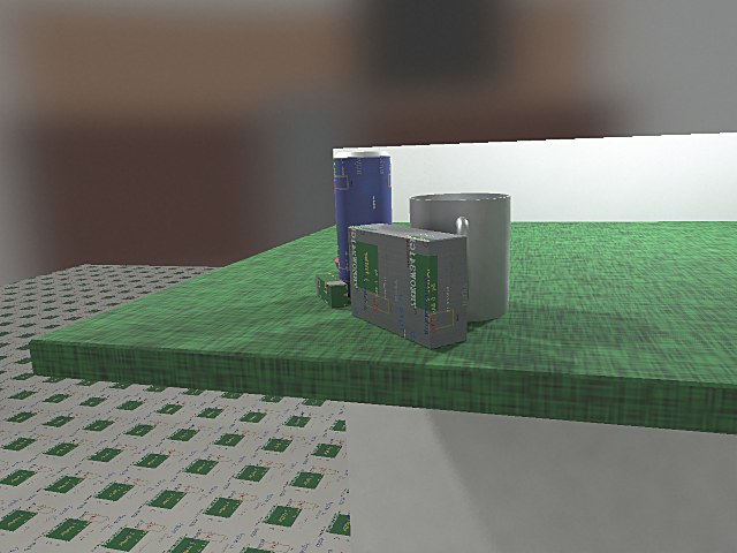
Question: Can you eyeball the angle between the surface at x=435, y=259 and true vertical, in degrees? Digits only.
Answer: 0

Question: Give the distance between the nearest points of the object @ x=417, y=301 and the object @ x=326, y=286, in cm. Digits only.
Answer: 3

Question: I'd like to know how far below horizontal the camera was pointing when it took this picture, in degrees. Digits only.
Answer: 12

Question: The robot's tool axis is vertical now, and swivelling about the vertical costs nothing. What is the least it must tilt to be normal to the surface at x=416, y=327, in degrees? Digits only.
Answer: 90

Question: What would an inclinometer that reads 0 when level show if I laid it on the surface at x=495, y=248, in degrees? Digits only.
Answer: 90

